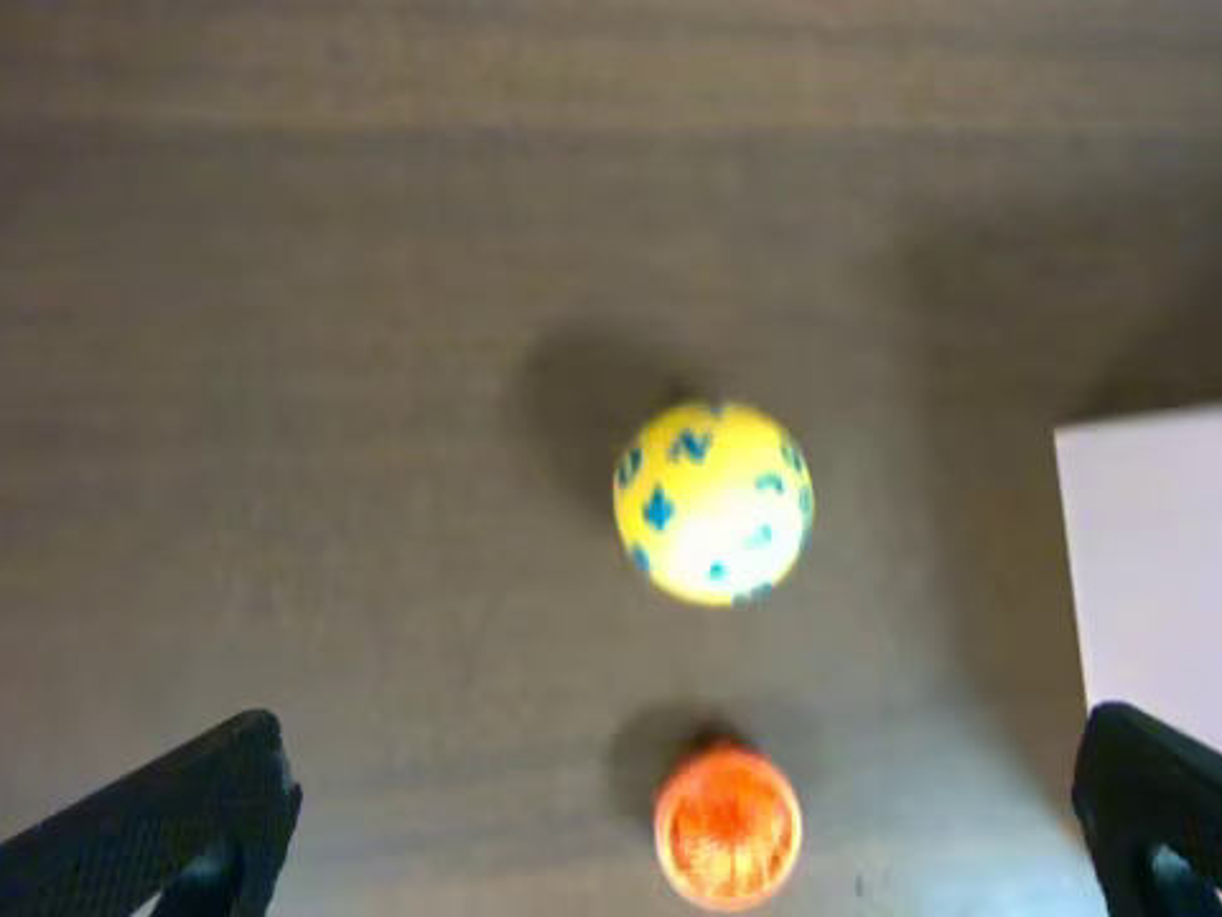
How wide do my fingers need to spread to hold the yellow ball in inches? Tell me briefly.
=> Roughly 2.5 inches.
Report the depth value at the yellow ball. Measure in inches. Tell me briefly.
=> Depth: 9.9 inches.
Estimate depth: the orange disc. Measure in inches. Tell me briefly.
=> Approximately 11.3 inches.
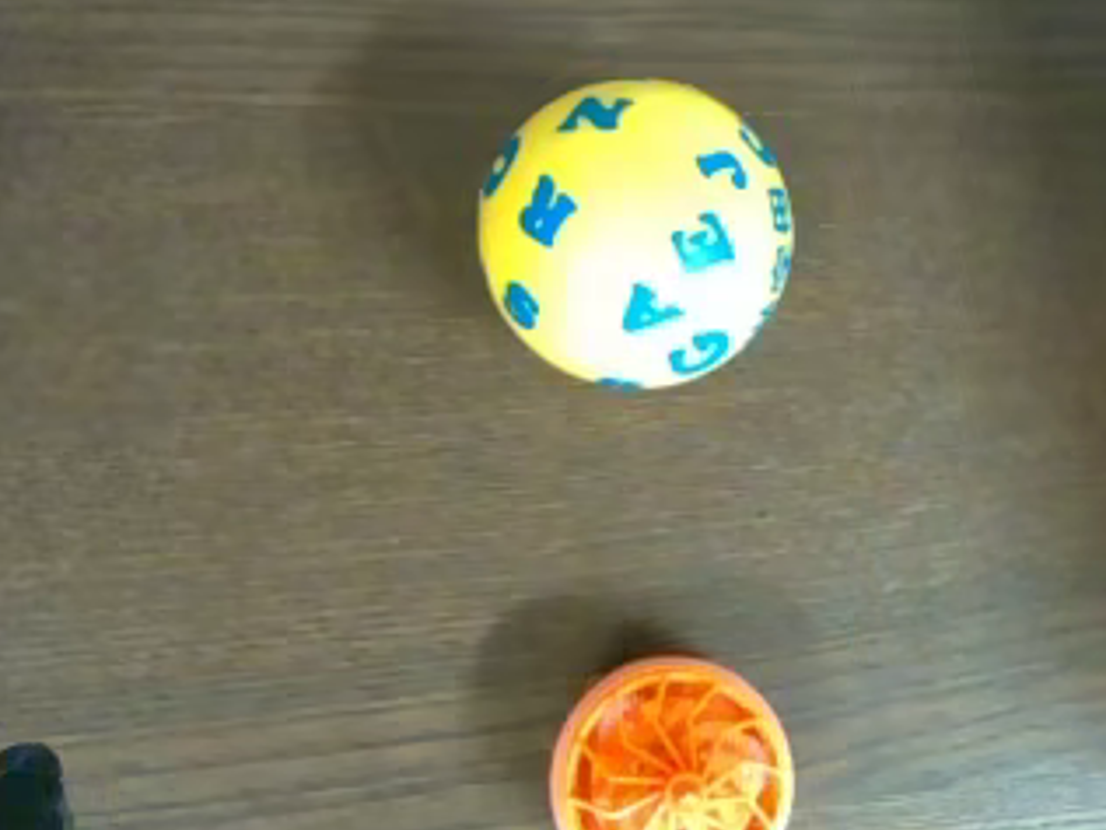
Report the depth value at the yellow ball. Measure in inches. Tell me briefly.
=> Depth: 8.5 inches.
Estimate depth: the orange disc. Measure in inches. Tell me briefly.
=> Approximately 9.3 inches.
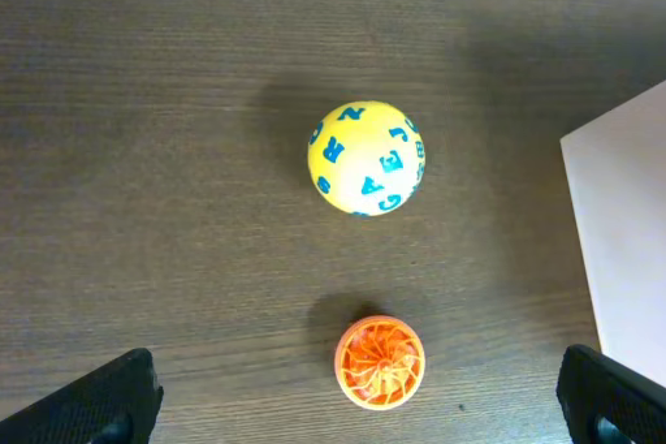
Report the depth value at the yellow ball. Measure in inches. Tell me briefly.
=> Depth: 8.5 inches.
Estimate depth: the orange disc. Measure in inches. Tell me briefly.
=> Approximately 9.3 inches.
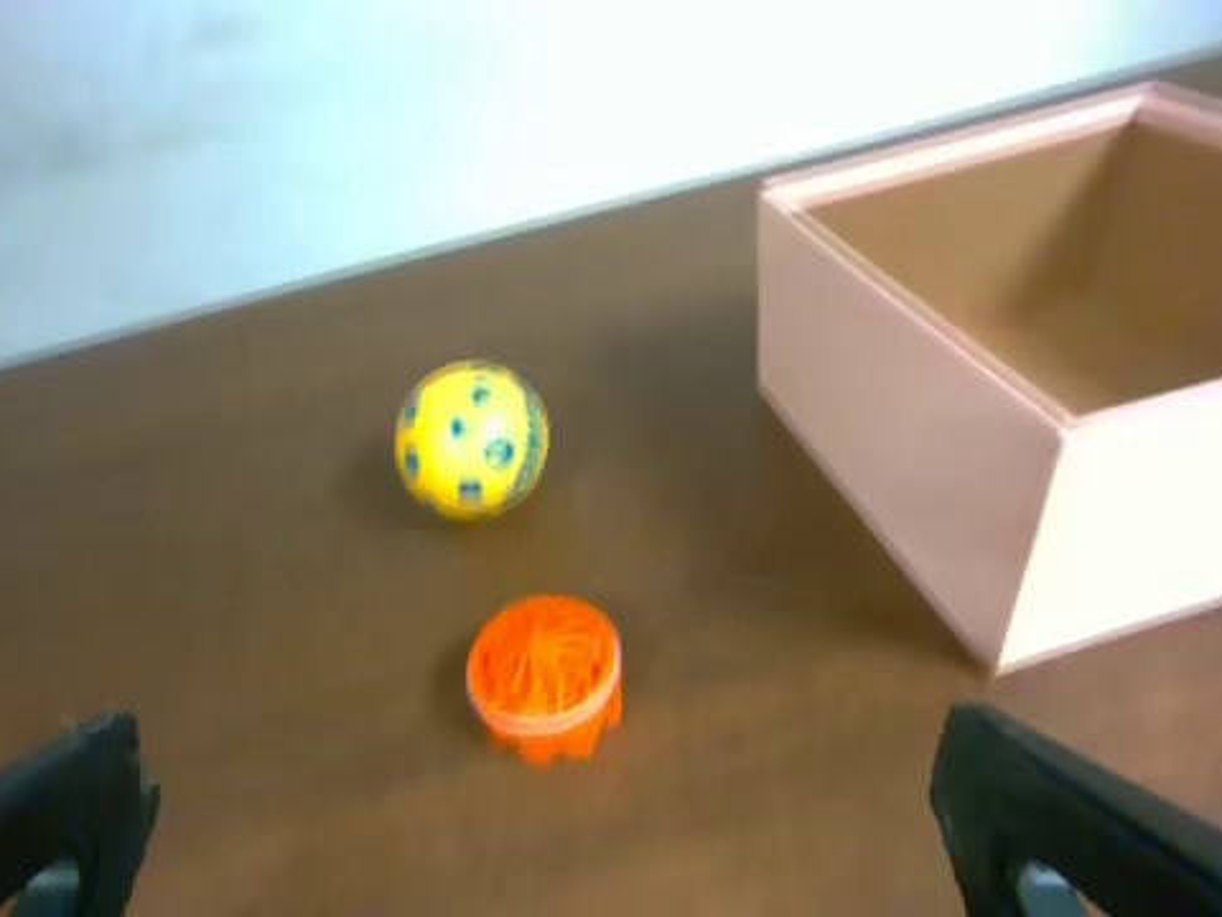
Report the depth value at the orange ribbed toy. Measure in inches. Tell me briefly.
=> Depth: 10.8 inches.
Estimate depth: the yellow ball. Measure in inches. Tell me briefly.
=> Approximately 13.1 inches.
